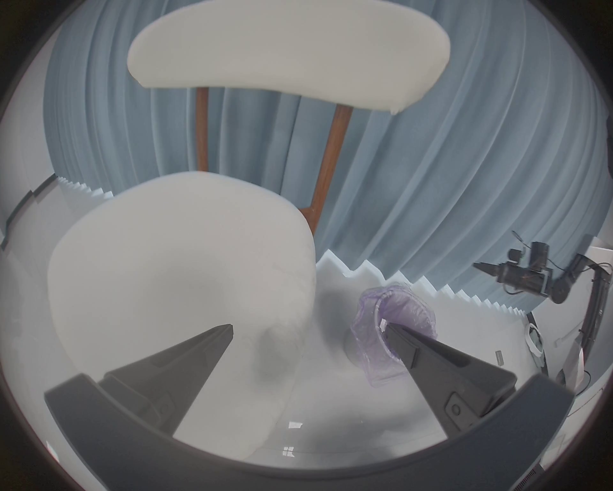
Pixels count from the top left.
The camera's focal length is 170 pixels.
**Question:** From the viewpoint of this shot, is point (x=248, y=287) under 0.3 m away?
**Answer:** Yep

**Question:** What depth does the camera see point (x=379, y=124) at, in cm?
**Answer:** Somewhere near 37.4 cm.

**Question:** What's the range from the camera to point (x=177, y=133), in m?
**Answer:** Estimated at 0.379 m.

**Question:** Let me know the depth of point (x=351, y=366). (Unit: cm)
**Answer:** It's roughly 49.7 cm from the lens.

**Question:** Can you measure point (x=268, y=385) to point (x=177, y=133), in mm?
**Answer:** Somewhere around 664 mm.

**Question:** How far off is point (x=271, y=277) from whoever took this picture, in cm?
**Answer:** Roughly 17.2 cm.

